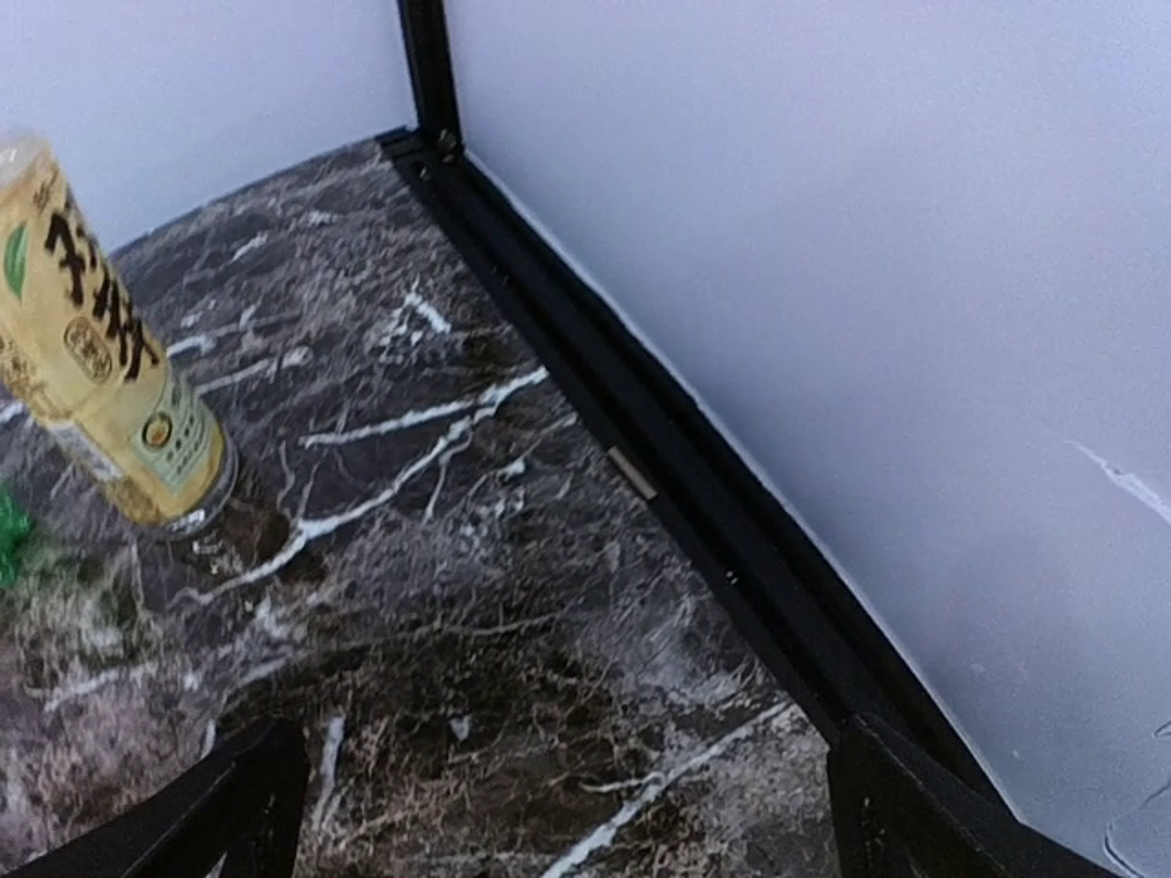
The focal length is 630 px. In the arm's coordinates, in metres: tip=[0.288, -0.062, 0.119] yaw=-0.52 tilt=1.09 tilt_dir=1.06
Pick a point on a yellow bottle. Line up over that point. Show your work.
Yellow bottle: at (92, 374)
Where the gripper would land: (582, 802)
Error right in the picture ~ -0.162 m
Error up in the picture ~ 0.106 m
Picture right, in the arm's axes = (cos(yaw), sin(yaw)) = (cos(-0.52), sin(-0.52)) = (0.868, -0.497)
Picture up, in the arm's axes = (-sin(yaw), cos(yaw)) = (0.497, 0.868)
Move = error right * picture right + error up * picture up = -0.162 * (0.868, -0.497) + 0.106 * (0.497, 0.868) = (-0.088, 0.173) m
Target = tip + move = (0.288, -0.062) + (-0.088, 0.173) = (0.200, 0.111) m
Distance to move = sqrt((-0.088)**2 + 0.173**2) = 0.194 m
Already lined up (within 0.02 m)? 0.194 >= 0.02, so no
